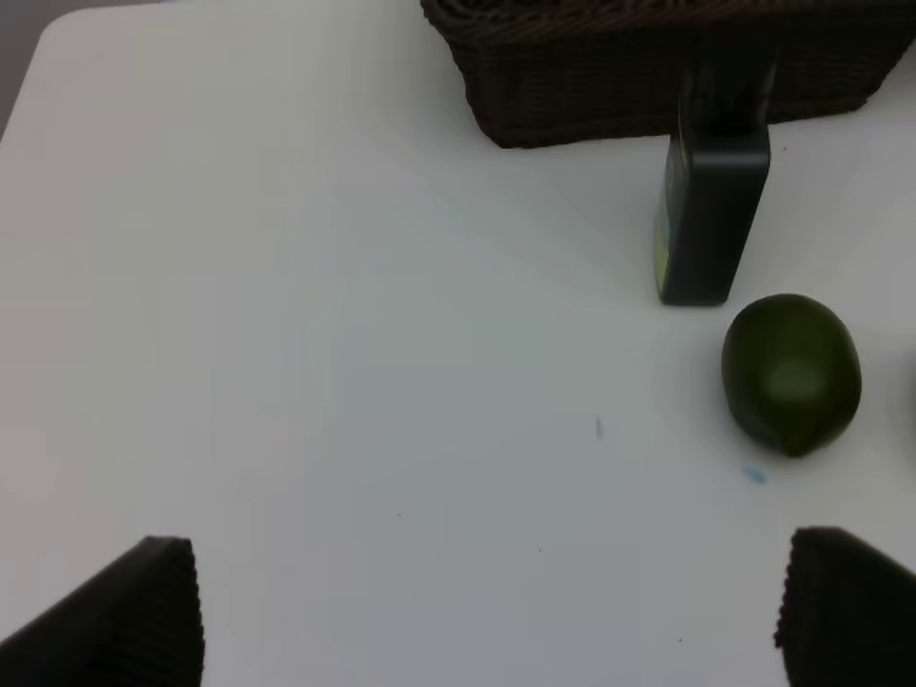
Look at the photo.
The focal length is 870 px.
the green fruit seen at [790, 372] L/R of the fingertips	Right
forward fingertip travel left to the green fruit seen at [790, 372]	23 cm
